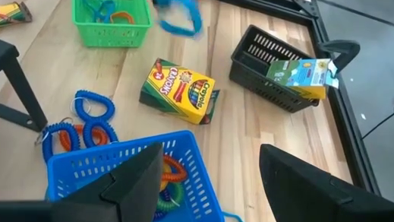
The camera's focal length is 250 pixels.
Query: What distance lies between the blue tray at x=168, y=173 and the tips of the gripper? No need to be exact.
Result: 0.19 metres
